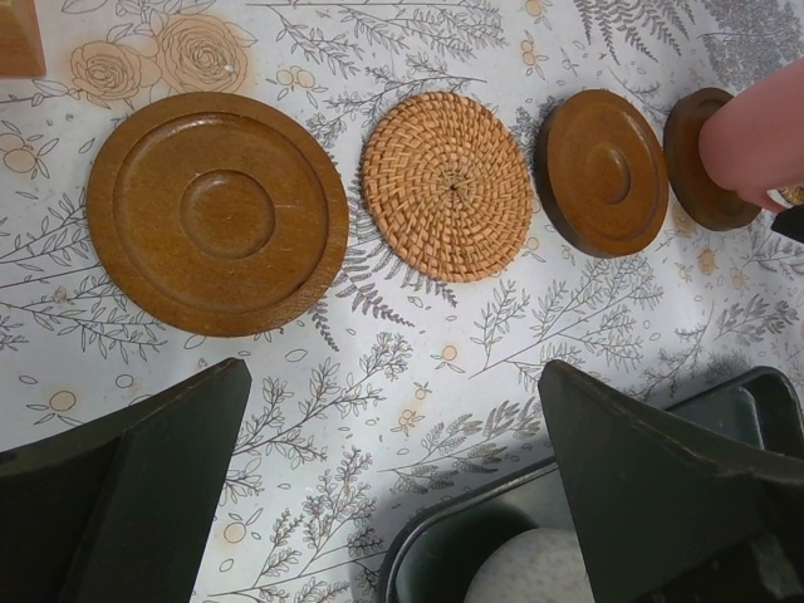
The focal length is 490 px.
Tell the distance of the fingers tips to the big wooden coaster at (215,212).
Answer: 4.7 inches.
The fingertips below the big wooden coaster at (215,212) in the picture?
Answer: Yes.
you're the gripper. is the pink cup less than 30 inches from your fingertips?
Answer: Yes.
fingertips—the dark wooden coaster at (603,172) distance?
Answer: 9.5 inches.
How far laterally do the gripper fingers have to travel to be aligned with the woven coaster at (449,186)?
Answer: Right: 1.1 inches.
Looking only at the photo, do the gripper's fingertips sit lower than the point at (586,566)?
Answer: No.
